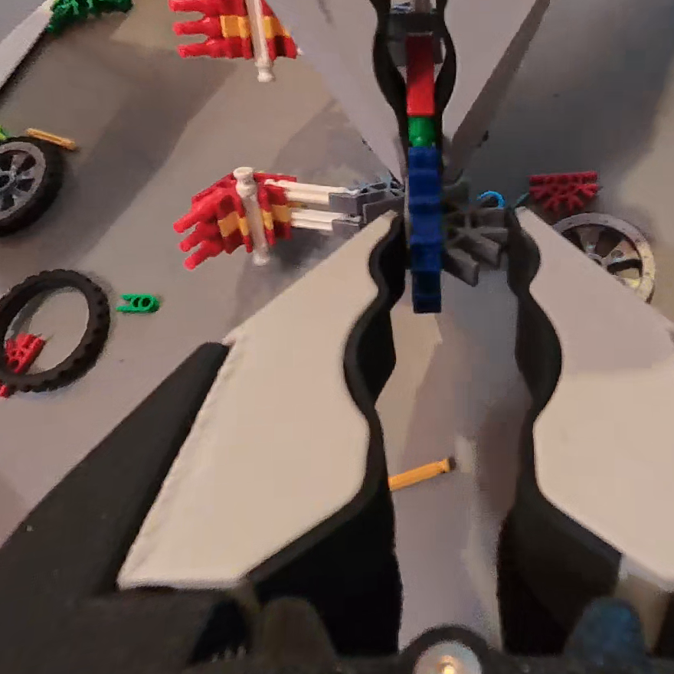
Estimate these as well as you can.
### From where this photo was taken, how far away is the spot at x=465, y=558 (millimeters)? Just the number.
173

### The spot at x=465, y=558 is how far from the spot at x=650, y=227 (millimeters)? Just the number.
115

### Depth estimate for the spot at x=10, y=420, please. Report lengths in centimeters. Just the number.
24.7

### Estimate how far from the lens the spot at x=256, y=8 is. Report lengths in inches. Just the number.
6.8

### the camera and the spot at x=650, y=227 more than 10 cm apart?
Yes.

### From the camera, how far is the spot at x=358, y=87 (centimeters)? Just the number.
13.6

